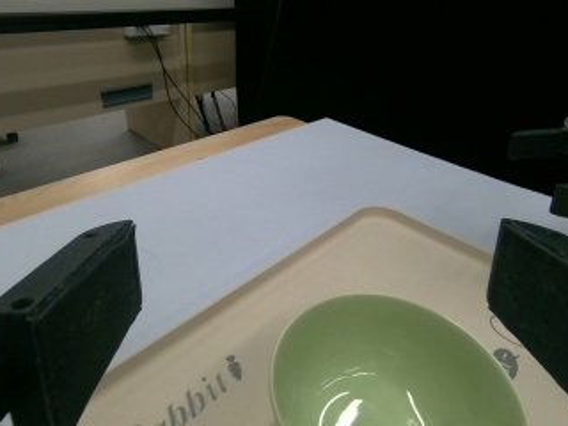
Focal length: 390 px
Operator: What distance separates the spot at pixel <302, 389> from the camera? Report lengths in meters.
Robot: From the look of it, the spot at pixel <302, 389> is 0.227 m from the camera.
Operator: Which would the camera see as farther away: the spot at pixel <169, 284> or the spot at pixel <87, 178>?
Robot: Comparing how far the spot at pixel <169, 284> and the spot at pixel <87, 178> are from the camera, the farther is the spot at pixel <87, 178>.
Operator: Tell me if the spot at pixel <331, 386> is nearer to the camera than 0.1 m. Reply YES or NO.
Robot: NO.
Operator: Find the distance between the spot at pixel <219, 393> and the camera. Report lengths in meters.
Robot: The spot at pixel <219, 393> has a depth from the camera of 0.243 m.
Operator: What is the distance between the camera and the spot at pixel <130, 142>? Report lengths in meters.
Robot: From the viewpoint of this photo, the spot at pixel <130, 142> is 1.867 m away.
